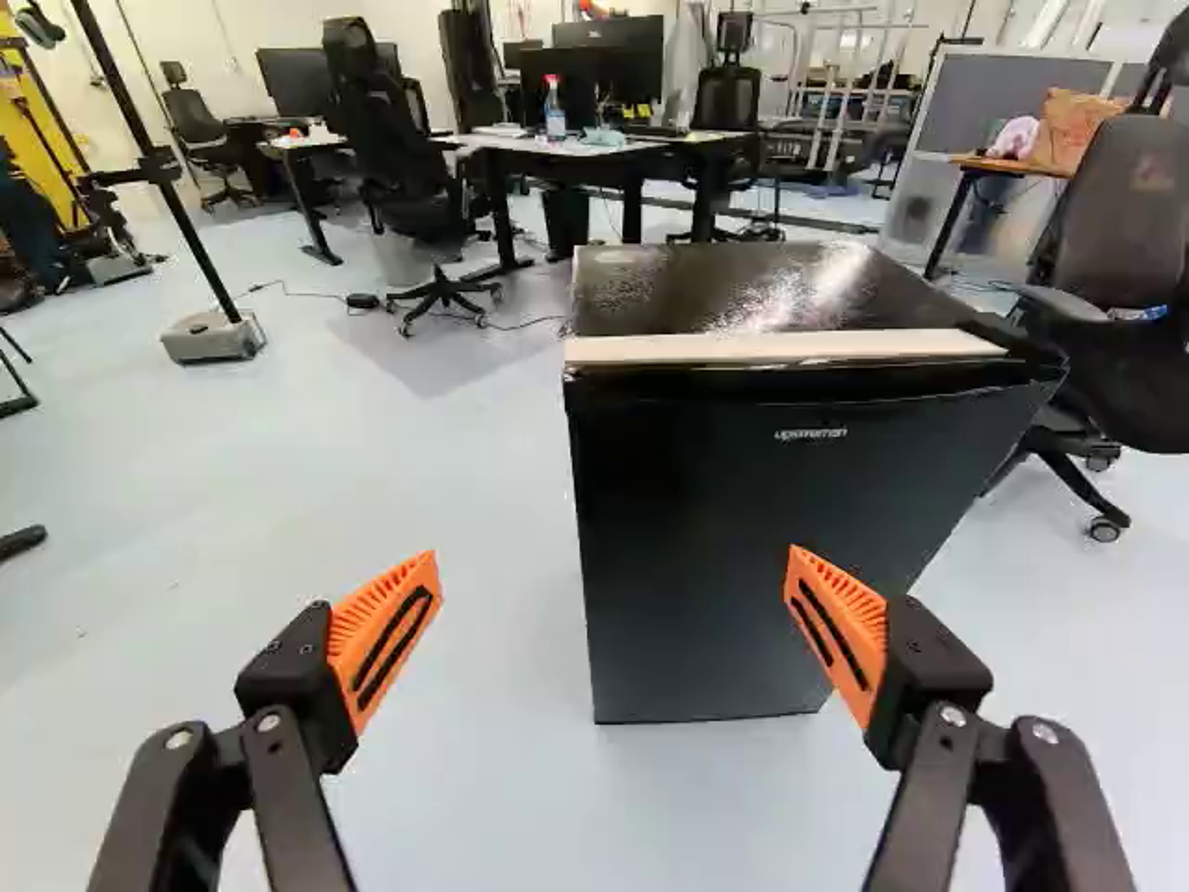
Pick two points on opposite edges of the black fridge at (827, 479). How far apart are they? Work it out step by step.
True span ≈ 45.7 cm
Edges: (575, 485), (989, 476)
Span in the image = sqrt((989 - 575)^2 + (485 - 476)^2) = 414 px
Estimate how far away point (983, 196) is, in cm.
267.3
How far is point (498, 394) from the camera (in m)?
1.892
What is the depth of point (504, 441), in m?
1.639
